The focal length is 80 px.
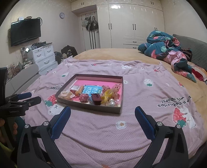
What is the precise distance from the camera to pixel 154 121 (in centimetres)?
6.9

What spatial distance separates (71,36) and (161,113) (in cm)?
319.7

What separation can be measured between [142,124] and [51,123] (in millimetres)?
106

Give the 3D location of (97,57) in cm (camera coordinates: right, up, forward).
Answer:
(-7.0, 37.3, 101.8)

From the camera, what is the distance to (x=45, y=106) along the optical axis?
0.985 feet

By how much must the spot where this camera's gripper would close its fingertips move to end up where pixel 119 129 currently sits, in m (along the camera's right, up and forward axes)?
(0.053, -0.105, 0.090)

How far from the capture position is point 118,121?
24.8cm

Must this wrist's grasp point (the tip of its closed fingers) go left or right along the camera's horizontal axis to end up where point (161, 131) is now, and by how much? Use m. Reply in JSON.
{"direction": "right", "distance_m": 0.055}

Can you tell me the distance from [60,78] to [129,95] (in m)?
0.478

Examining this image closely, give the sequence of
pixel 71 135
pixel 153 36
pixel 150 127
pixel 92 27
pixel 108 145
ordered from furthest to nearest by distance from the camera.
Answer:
pixel 92 27 → pixel 153 36 → pixel 71 135 → pixel 108 145 → pixel 150 127

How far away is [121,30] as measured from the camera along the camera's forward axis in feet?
6.964

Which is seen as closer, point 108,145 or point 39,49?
point 108,145

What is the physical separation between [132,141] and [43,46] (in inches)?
69.77

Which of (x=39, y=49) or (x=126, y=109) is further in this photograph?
(x=39, y=49)

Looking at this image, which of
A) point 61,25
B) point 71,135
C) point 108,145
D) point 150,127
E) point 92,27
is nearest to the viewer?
point 150,127

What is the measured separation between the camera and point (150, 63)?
0.759 m

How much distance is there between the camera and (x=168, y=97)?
0.296 meters

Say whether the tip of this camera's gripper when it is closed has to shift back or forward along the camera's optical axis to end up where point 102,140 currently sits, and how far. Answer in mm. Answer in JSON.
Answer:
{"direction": "forward", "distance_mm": 64}

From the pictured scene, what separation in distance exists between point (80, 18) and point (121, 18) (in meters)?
1.822

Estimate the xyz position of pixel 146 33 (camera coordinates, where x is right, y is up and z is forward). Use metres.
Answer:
(1.449, 1.707, 1.956)

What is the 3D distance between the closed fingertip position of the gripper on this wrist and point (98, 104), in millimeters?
168

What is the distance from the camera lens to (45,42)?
3.897 ft

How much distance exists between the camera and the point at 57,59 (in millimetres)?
1553

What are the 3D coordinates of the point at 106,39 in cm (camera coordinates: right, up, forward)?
(14.1, 156.2, 239.4)

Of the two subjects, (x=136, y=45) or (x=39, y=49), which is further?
(x=136, y=45)

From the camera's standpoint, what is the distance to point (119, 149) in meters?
0.159

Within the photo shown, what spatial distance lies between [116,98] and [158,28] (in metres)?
3.053
